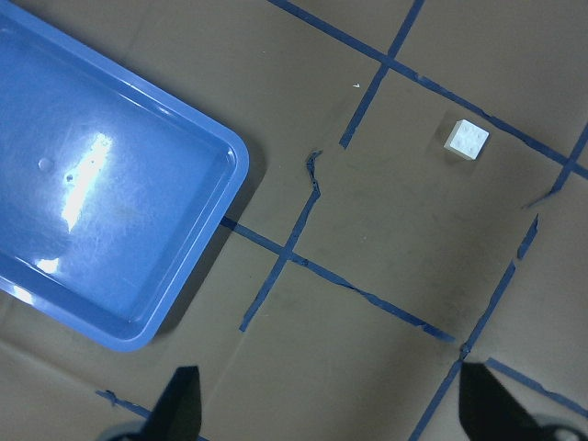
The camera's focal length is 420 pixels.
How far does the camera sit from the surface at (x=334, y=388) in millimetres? 494 mm.
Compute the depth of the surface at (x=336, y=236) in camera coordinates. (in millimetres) 481 mm.
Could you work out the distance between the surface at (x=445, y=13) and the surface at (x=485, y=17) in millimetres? 46 mm.
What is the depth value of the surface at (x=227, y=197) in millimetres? 443 mm.
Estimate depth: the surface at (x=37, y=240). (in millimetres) 469 mm.
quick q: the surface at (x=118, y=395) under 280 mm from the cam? No.
